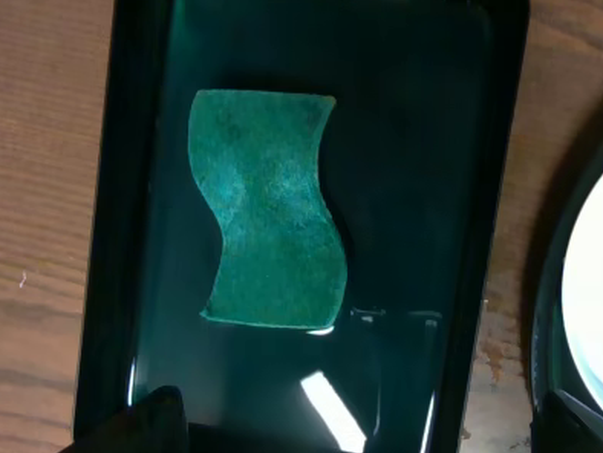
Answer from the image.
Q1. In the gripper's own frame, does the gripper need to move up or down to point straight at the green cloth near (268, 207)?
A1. down

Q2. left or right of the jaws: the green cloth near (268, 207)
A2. left

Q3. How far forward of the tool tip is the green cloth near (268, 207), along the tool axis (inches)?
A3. 6.1in

